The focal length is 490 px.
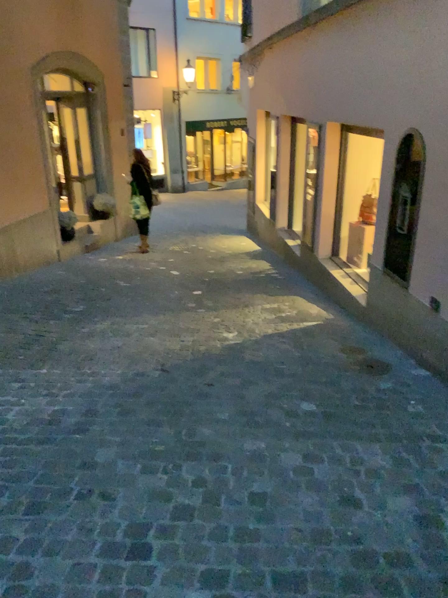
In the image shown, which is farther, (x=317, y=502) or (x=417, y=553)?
(x=317, y=502)

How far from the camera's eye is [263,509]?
1.99 m

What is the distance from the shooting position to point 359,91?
4.22m

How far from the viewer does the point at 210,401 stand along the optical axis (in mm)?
2945

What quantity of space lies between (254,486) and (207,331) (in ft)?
6.98

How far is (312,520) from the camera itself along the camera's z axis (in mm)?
1916

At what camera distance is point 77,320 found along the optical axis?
457 cm

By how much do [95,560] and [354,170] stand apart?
3441mm

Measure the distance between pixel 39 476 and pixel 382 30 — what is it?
3764mm

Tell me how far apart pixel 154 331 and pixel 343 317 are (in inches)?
66.8

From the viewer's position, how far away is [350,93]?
4.45 metres

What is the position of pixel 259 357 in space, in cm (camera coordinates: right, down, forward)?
(26, 47, 361)

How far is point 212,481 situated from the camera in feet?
7.17

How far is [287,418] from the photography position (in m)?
2.72

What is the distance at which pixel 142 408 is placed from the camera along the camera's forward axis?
2887 millimetres

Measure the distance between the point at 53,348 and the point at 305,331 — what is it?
2046 mm

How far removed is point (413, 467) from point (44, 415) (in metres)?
1.98

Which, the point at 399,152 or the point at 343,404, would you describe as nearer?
the point at 343,404

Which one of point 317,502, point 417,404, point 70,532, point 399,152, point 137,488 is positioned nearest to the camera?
point 70,532

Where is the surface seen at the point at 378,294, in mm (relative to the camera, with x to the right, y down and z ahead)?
(1286, 16, 4098)

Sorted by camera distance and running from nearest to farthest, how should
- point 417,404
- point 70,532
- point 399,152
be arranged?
point 70,532
point 417,404
point 399,152

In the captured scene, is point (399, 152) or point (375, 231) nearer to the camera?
point (399, 152)

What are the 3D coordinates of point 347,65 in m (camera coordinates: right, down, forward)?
(1.13, -2.05, 4.47)
